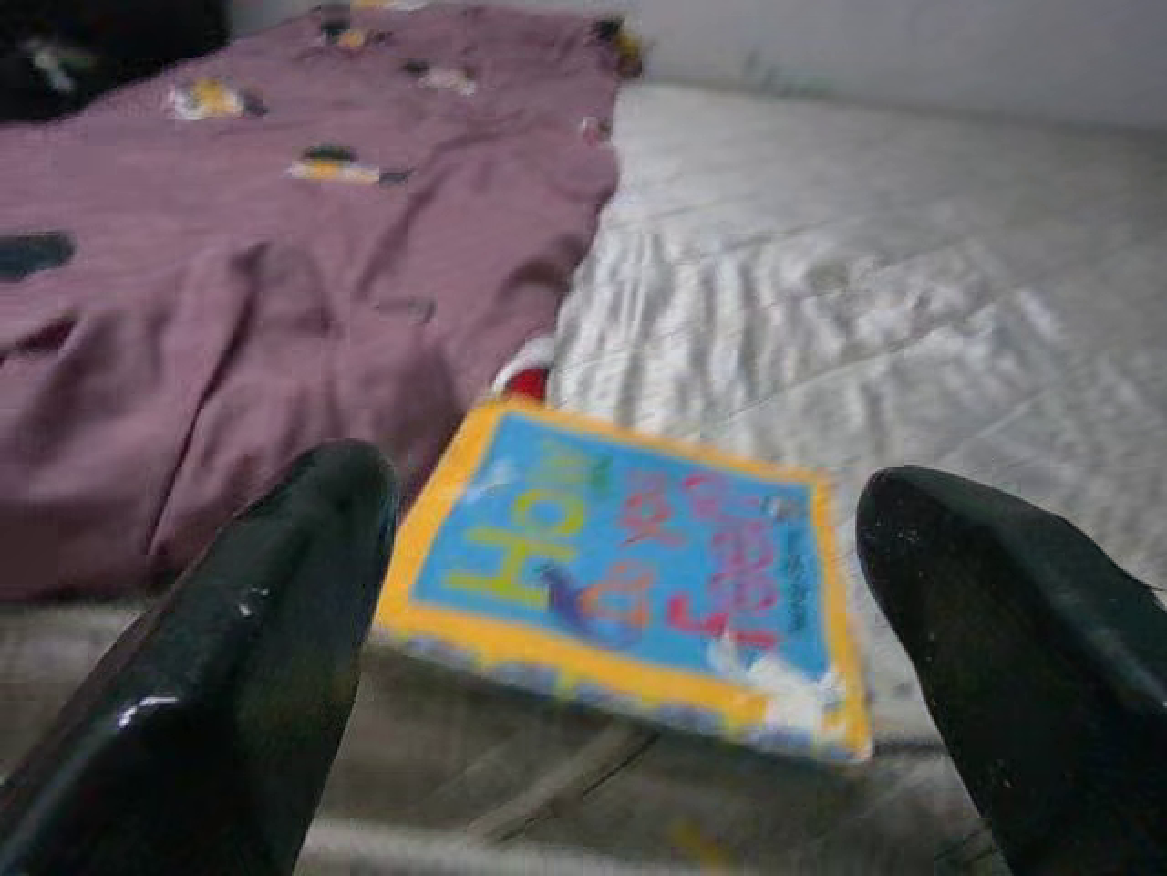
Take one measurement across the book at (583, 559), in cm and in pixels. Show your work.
Physical size ≈ 18.8 cm
Endpoints: (408, 514), (848, 627)
Apparent size = √((848 - 408)² + (627 - 514)²) = 454 px
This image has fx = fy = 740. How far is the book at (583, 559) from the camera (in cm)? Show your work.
Depth = focal length · physical size / apparent size = 740 · 18.8 / 454 = 30.6 cm
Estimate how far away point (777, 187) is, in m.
0.86
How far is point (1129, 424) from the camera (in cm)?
47.6
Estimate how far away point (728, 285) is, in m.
0.61
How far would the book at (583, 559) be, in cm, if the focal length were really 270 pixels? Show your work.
Depth = focal length · physical size / apparent size = 270 · 18.8 / 454 = 11.2 cm
